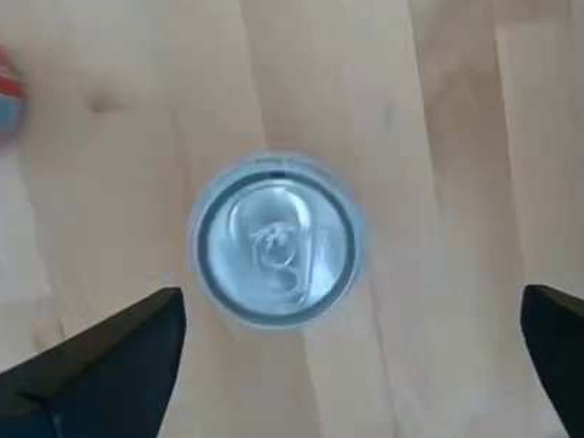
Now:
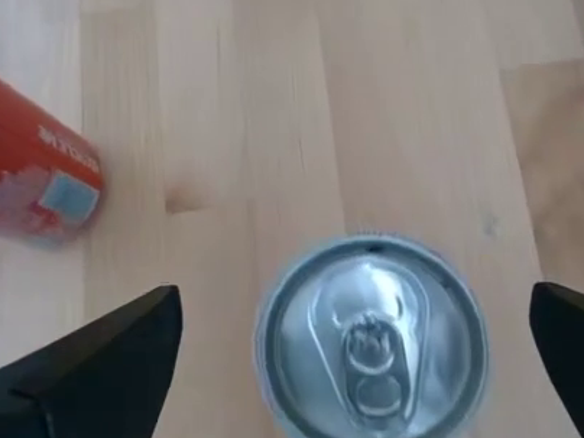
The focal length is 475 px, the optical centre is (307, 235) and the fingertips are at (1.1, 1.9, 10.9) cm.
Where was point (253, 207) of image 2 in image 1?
[176, 115]
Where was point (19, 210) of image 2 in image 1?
out of view
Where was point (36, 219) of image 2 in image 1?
out of view
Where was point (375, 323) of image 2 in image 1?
[280, 233]
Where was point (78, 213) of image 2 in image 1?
[6, 122]
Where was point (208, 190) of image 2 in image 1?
[131, 98]
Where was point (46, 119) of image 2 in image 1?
out of view
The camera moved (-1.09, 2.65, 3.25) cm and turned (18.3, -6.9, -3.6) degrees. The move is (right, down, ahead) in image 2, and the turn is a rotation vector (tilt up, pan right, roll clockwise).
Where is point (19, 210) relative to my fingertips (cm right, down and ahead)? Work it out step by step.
Same point in image 1: out of view, so can't triangulate
Depth: about 19.8 cm
Right of the camera = (x - centre x) * depth / focal length = (19 - 307) * 19.8 / 475 = -12.0 cm
Down from the camera = (y - centre y) * depth / focal length = (210 - 235) * 19.8 / 475 = -1.0 cm
From the fingertips = (right, down, depth) - fingertips = (-12.0, -1.0, 19.8) - (1.1, 1.9, 10.9) = (-13.1, -2.9, 8.9) cm
Is that point where the fingertips would close? no
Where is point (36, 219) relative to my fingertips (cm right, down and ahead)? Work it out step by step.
Same point in image 1: out of view, so can't triangulate
Depth: about 21.2 cm
Right of the camera = (x - centre x) * depth / focal length = (36 - 307) * 21.2 / 475 = -12.1 cm
Down from the camera = (y - centre y) * depth / focal length = (219 - 235) * 21.2 / 475 = -0.7 cm
From the fingertips = (right, down, depth) - fingertips = (-12.1, -0.7, 21.2) - (1.1, 1.9, 10.9) = (-13.2, -2.6, 10.3) cm
Is that point where the fingertips would close? no
